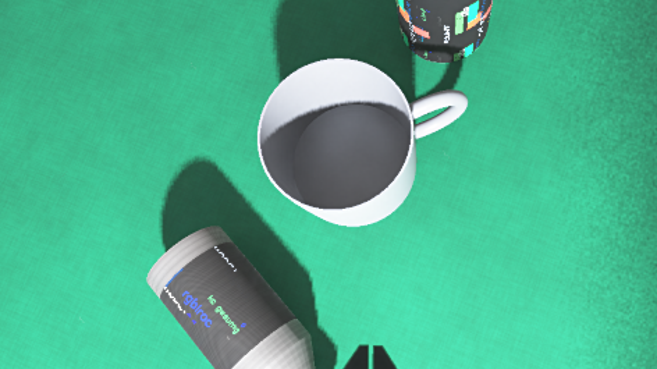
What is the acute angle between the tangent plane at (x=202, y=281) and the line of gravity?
about 78 deg
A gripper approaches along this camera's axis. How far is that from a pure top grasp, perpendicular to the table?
about 15 deg
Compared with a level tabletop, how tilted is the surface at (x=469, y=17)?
about 90 deg
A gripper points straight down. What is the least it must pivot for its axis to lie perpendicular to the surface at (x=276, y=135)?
about 89 deg
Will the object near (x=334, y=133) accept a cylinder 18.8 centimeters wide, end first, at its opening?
no
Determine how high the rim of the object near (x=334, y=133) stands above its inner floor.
about 7.8 centimeters
